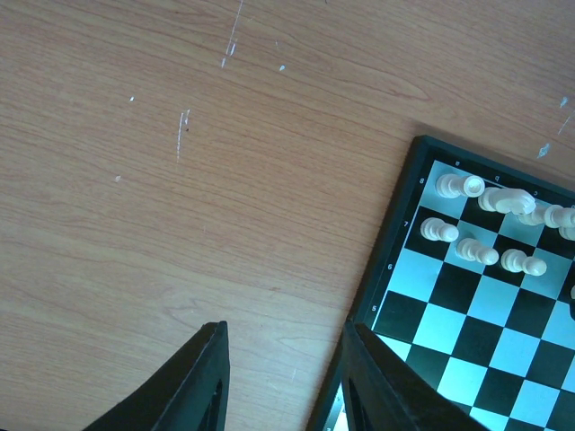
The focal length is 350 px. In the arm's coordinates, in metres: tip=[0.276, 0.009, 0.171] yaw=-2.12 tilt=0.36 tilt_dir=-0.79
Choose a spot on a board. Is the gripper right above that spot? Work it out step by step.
Board: pixel (486, 332)
Where the gripper would land: (267, 247)
Gap right in the image ≈ 0.161 m
Gap up in the image ≈ -0.063 m
Image right, in the arm's axes = (cos(yaw), sin(yaw)) = (cos(-2.12), sin(-2.12)) = (-0.522, -0.853)
Image up, in the arm's axes = (-sin(yaw), cos(yaw)) = (0.853, -0.522)
Move = gap right × image right + gap up × image up = 0.161 × (-0.522, -0.853) + (-0.063) × (0.853, -0.522) = (-0.138, -0.104) m
Goal = tip + move = (0.276, 0.009) + (-0.138, -0.104) = (0.138, -0.095) m
Length of the move = √((-0.138)² + (-0.104)²) = 0.173 m
Lined up (within 0.02 m)? 0.173 ≥ 0.02, so no
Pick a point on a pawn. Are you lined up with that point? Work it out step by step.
Pawn: pixel (436, 229)
Where the gripper would land: (267, 247)
Gap right in the image ≈ 0.110 m
Gap up in the image ≈ 0.015 m
Image right, in the arm's axes = (cos(yaw), sin(yaw)) = (cos(-2.12), sin(-2.12)) = (-0.522, -0.853)
Image up, in the arm's axes = (-sin(yaw), cos(yaw)) = (0.853, -0.522)
Move = gap right × image right + gap up × image up = 0.110 × (-0.522, -0.853) + 0.015 × (0.853, -0.522) = (-0.045, -0.102) m
Goal = tip + move = (0.276, 0.009) + (-0.045, -0.102) = (0.231, -0.093) m
Length of the move = √((-0.045)² + (-0.102)²) = 0.111 m
Lined up (within 0.02 m)? 0.111 ≥ 0.02, so no
